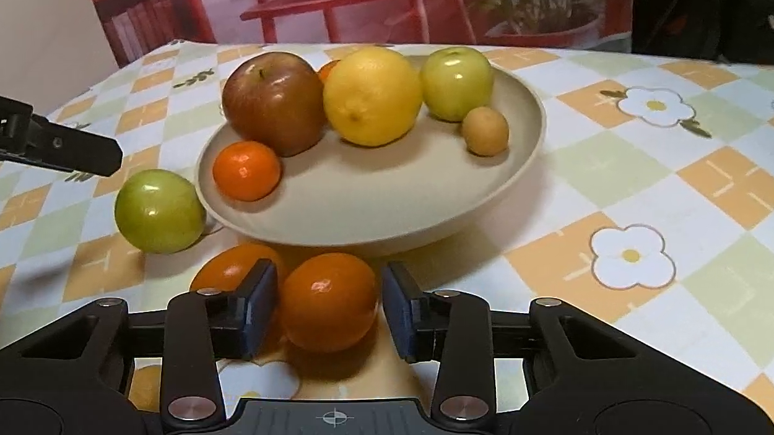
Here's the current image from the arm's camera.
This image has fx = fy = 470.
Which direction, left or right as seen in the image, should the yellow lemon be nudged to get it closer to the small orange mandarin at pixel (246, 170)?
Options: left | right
left
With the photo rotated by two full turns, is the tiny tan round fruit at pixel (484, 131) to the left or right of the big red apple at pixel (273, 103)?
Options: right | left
right
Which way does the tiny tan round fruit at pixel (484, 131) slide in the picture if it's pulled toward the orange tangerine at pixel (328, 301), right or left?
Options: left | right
left
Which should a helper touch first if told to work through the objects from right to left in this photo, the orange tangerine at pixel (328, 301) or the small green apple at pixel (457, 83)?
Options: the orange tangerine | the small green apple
the small green apple
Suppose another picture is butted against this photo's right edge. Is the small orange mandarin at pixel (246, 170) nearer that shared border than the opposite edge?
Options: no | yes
no
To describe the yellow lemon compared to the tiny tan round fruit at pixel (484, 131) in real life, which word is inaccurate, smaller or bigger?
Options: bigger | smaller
smaller
